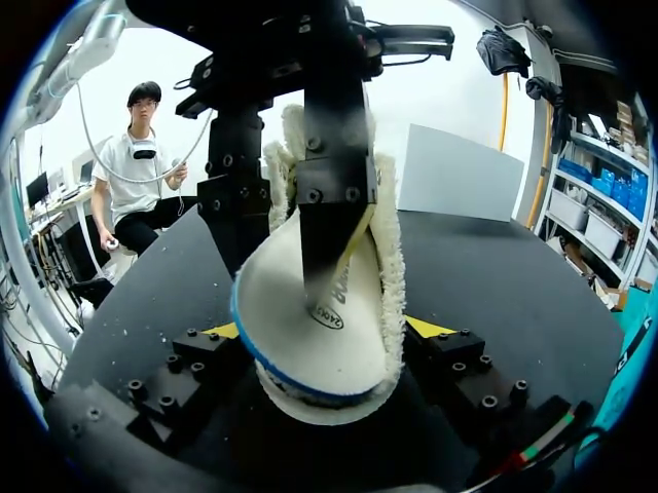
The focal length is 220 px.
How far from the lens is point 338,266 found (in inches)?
2.98

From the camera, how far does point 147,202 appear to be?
893 mm

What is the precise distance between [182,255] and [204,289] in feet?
0.23

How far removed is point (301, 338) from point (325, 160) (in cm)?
6.1

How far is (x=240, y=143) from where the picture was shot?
0.283ft

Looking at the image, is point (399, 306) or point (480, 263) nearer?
point (399, 306)

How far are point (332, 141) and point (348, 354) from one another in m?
0.08

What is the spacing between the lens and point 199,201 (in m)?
0.09

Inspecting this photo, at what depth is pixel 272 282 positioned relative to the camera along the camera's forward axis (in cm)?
7.5

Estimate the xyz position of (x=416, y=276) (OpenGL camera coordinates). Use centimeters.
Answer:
(7.9, -2.9, -18.5)

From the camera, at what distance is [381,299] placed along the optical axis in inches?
3.77

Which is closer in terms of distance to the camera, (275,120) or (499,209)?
(499,209)

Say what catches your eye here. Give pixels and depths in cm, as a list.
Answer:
- insole [329,344]: 7.2 cm

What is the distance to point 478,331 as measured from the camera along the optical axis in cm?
12.6

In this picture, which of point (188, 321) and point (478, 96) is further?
point (478, 96)

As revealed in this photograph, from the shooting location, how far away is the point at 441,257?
217 millimetres

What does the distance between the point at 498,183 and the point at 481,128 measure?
65.58 inches

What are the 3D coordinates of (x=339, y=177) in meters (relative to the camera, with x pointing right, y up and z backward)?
(0.003, 0.022, -0.069)
